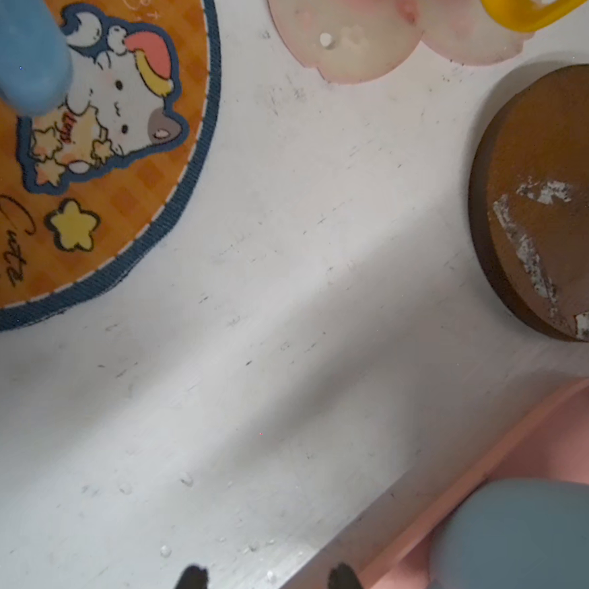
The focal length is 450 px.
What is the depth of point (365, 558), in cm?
17.6
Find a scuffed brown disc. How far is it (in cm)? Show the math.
Pixel: (584, 178)
Opposite edges: (585, 65), (585, 340)
Size in the image = 340 - 65 = 275 px
Physical size ~ 10.7 cm
Distance = focal length * physical size / size in the image = 450 * 10.7 / 275 = 17.5 cm
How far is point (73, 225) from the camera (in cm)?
15.5
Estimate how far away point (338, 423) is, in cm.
17.5
